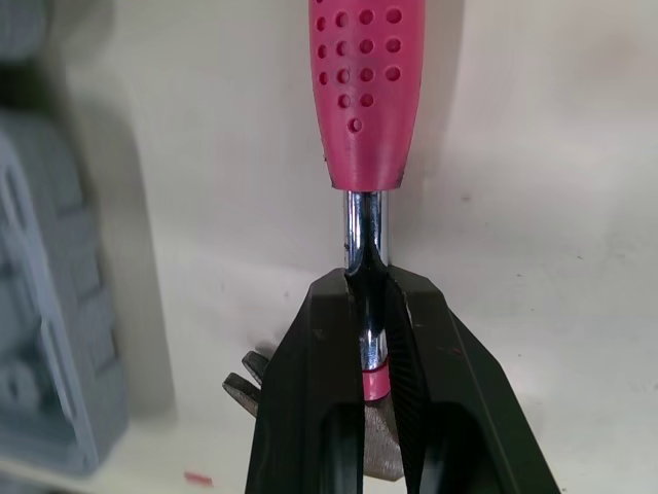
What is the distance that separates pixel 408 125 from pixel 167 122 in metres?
0.061

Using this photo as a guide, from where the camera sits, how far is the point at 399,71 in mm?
74

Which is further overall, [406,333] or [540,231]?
[540,231]

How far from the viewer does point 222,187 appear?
0.104 m

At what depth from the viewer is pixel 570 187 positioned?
8.9 cm

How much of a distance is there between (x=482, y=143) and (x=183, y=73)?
0.071 m

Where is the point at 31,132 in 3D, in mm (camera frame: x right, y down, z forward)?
(-76, -30, 101)

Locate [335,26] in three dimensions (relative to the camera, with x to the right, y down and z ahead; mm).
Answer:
(1, -41, 73)

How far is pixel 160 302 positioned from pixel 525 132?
4.32 inches

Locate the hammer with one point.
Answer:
(368,82)

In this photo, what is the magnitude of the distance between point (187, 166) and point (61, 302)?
0.176ft

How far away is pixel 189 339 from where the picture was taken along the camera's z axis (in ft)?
0.416

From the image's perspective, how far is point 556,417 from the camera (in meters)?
0.107

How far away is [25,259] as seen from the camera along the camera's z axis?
0.345 feet

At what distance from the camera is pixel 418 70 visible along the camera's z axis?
7.6 cm

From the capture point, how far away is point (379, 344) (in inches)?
3.84

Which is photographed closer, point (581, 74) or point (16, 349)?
point (581, 74)
